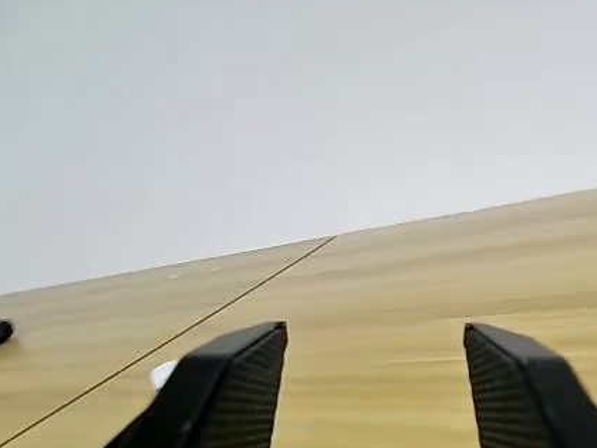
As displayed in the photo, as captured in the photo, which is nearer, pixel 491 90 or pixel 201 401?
pixel 201 401

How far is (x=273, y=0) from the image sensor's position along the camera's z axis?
0.587 m

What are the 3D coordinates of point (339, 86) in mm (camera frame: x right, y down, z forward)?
(54, -174, 579)

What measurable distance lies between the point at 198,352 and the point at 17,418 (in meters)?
0.324

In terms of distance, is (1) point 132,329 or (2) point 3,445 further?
(1) point 132,329

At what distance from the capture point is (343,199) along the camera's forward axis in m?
0.620

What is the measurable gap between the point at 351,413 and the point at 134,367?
0.714 feet

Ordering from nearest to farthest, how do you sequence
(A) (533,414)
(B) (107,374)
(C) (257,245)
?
1. (A) (533,414)
2. (B) (107,374)
3. (C) (257,245)

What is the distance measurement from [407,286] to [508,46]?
31.8cm

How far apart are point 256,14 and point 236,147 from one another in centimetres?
16.7

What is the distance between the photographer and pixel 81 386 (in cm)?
34.7

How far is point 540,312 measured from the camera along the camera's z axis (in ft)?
0.823

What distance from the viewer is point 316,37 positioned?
0.577 m

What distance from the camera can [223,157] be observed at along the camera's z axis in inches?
26.40

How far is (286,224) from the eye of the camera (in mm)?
666

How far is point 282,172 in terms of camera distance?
644mm

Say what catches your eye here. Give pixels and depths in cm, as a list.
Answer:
- plain pale wall [333, 59]: 57.4 cm

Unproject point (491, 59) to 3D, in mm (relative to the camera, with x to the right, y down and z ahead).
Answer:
(223, -190, 501)
